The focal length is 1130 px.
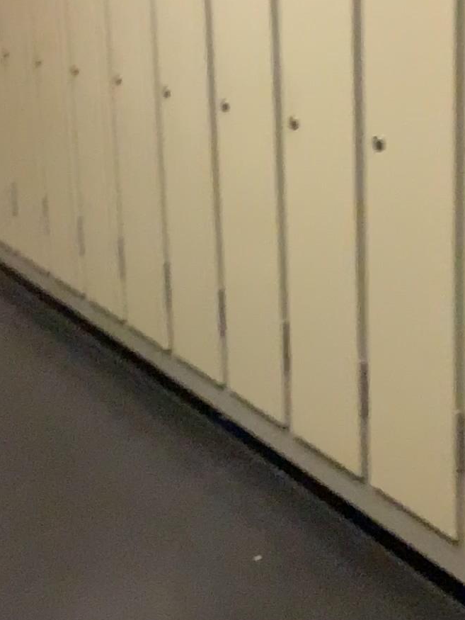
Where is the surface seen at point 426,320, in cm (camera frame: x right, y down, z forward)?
(39, 2, 227)

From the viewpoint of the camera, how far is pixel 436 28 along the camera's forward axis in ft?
6.75

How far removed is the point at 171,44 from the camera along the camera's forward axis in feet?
9.86

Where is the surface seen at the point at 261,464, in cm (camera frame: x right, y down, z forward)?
(8, 40, 307)

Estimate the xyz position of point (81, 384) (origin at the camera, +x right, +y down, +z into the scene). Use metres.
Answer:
(-0.47, 0.23, 3.61)

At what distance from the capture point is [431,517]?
240 cm

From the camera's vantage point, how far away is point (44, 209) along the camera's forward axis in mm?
4114

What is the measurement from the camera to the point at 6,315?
4263 mm

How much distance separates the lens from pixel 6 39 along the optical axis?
163 inches

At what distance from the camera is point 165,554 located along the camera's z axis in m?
2.67

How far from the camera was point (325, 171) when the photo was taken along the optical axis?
247 cm

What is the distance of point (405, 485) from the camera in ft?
8.07
